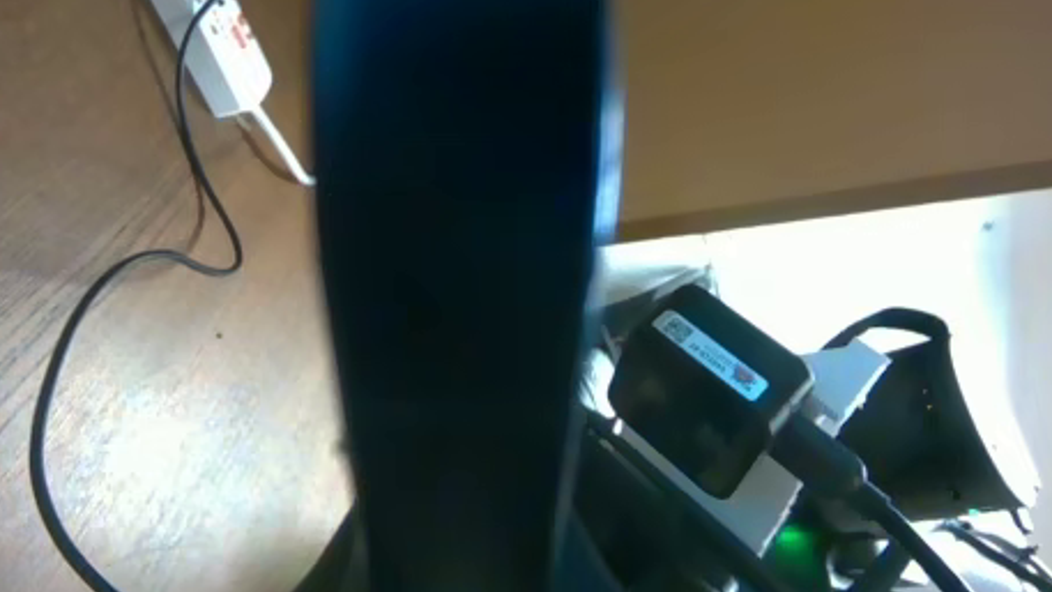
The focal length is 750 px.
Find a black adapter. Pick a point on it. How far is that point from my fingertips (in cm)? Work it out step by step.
Where the fingertips would meet: at (476, 471), depth ≈ 9.5 cm
Black adapter: at (707, 388), depth ≈ 18.9 cm
Ahead = object depth - fingertip depth = 18.9 - 9.5 = 9.4 cm
Right of the fingertips ≈ 5.8 cm
Down from the fingertips ≈ 1.2 cm
Distance = √(ahead² + right² + down²) = √(9.4² + 5.8² + 1.2²) = 11.1 cm
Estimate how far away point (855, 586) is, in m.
0.29
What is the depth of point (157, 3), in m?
0.48
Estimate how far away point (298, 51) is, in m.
0.65
